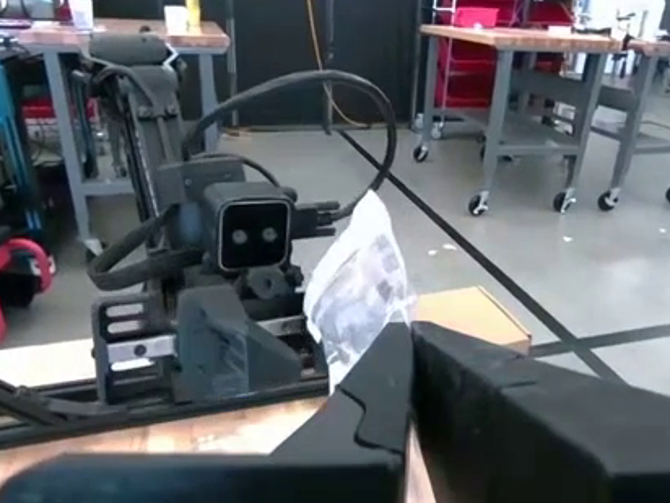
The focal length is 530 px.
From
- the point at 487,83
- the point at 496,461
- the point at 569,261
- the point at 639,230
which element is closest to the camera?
the point at 496,461

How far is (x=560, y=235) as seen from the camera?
116.57 inches

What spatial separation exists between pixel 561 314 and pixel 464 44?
123.98 inches

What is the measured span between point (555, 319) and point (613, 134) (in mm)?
1856

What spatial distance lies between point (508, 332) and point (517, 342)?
16mm

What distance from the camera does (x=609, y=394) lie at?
60 millimetres

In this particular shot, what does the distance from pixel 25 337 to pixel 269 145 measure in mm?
3179

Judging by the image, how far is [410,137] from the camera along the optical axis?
4.868 metres

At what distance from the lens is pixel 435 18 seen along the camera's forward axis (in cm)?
451.8

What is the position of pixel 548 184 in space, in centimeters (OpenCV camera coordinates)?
(154.5, -48.0, 373.6)

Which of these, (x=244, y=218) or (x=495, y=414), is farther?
(x=244, y=218)

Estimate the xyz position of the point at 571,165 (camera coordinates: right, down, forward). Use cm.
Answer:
(153.7, -55.9, 335.0)

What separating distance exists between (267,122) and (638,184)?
3.266 meters

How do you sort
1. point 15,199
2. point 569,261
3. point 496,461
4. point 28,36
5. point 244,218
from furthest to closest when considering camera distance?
point 569,261 > point 15,199 > point 28,36 > point 244,218 > point 496,461

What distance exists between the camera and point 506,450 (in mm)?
58

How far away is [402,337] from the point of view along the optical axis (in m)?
0.094

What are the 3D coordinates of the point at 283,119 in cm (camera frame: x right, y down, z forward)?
(-49.0, -127.9, 514.9)

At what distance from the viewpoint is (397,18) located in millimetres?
4557

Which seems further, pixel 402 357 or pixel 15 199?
pixel 15 199

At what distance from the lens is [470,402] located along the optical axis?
0.228 ft

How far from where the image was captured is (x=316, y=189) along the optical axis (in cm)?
375.9

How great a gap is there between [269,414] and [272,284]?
0.329 m
